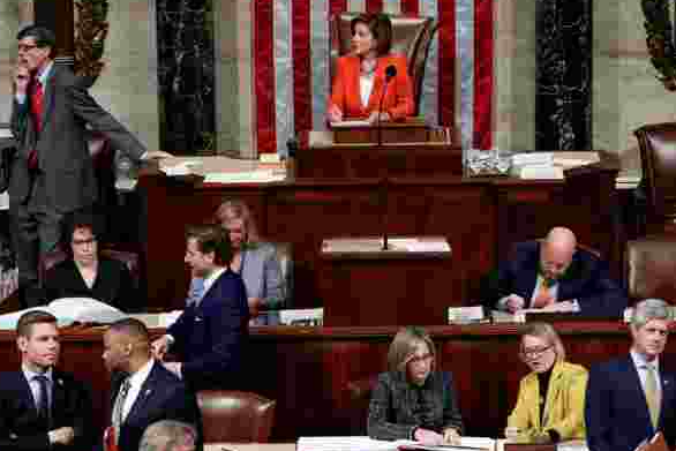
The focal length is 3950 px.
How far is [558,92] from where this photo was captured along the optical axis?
91.1ft

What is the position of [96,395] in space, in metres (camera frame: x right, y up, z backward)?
(-1.18, -0.83, -19.32)

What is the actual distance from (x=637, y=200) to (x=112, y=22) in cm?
435

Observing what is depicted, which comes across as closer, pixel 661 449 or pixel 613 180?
pixel 661 449

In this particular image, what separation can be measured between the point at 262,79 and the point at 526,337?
11462mm

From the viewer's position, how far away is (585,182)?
24237mm

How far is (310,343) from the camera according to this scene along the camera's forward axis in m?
19.6

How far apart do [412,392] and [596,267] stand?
354 cm

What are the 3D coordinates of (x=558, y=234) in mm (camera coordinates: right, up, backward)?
(1141, -48, -20416)

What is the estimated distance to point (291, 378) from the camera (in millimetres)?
19701

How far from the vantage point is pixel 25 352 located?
16503 millimetres

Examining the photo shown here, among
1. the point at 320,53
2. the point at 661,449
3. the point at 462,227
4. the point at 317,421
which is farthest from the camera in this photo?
the point at 320,53

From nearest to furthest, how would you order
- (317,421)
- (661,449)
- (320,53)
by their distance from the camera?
(661,449), (317,421), (320,53)

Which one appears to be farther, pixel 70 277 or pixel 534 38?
pixel 534 38

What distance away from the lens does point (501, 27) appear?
28.6m

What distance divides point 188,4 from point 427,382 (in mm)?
10360

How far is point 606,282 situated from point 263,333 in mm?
2091

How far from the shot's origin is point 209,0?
27.5 metres

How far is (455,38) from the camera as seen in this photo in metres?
28.4

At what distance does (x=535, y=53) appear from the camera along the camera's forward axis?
28.3 m

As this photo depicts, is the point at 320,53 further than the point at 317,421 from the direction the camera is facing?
Yes

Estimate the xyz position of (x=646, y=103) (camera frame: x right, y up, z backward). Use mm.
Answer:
(2242, 888, -28693)

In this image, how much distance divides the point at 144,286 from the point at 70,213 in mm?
1794
